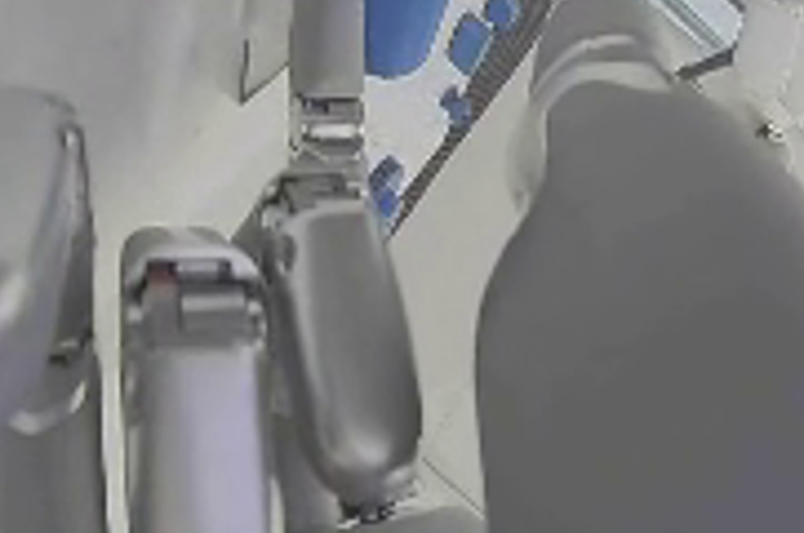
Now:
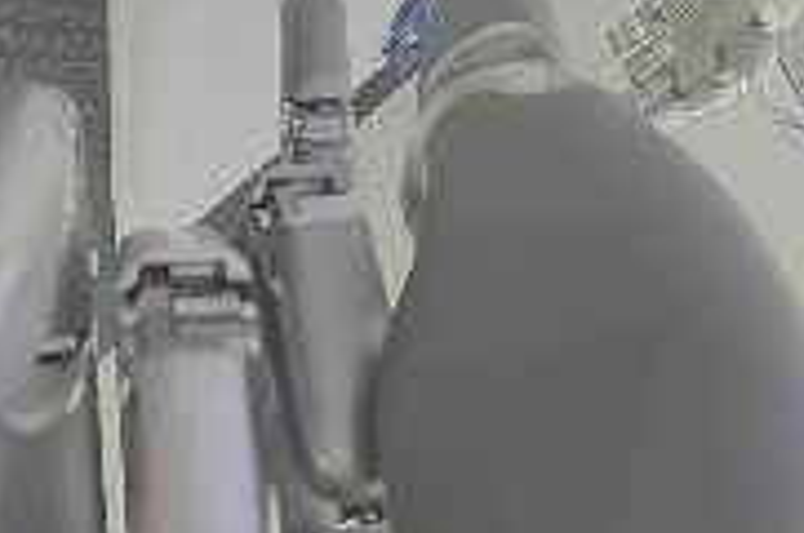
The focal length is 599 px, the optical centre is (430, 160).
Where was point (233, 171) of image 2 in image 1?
hidden
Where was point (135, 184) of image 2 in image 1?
out of view
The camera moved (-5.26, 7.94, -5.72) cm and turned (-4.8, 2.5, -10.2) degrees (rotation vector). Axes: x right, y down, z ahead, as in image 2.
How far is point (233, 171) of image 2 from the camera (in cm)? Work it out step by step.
In image 1: hidden, so can't triangulate
Estimated depth ~ 34.9 cm
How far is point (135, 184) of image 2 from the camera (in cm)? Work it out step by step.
In image 1: out of view, so can't triangulate
Estimated depth ~ 25.4 cm
